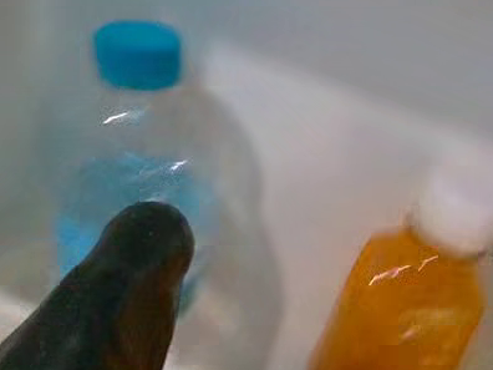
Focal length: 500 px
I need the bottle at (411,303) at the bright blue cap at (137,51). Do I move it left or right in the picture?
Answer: left
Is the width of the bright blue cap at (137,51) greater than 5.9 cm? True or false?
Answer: false
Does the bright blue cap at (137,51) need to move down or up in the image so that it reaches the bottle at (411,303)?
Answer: down
